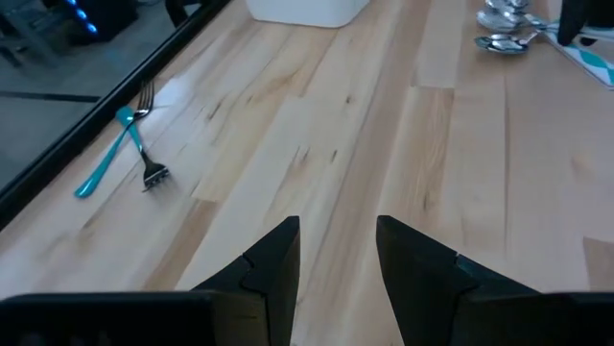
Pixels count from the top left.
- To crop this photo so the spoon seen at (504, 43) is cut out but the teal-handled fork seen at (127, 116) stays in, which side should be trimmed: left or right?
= right
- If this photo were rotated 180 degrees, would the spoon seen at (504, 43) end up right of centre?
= no
